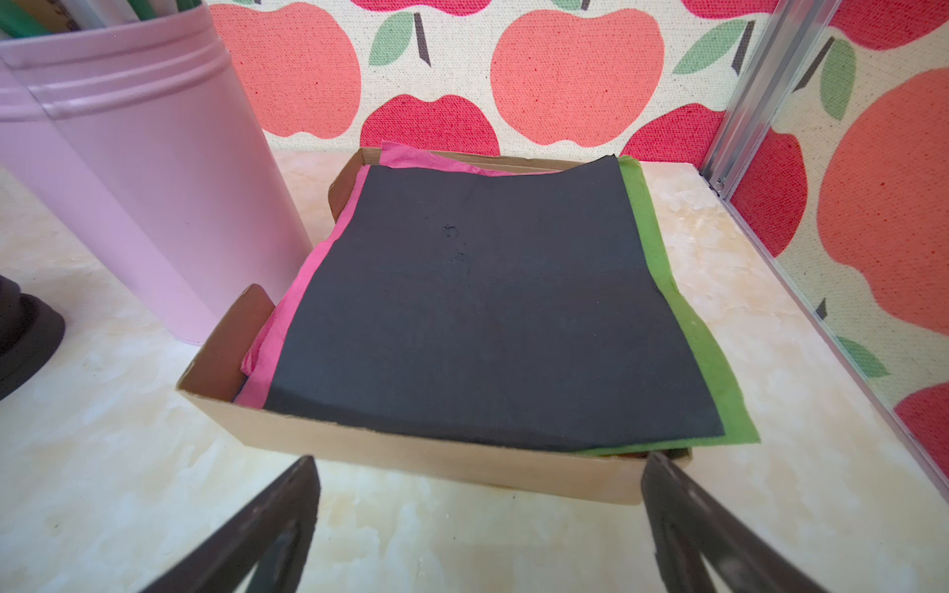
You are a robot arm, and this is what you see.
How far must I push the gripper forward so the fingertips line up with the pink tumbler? 8.4 cm
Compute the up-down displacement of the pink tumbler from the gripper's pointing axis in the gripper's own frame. up: 7.7 cm
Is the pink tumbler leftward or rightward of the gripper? left
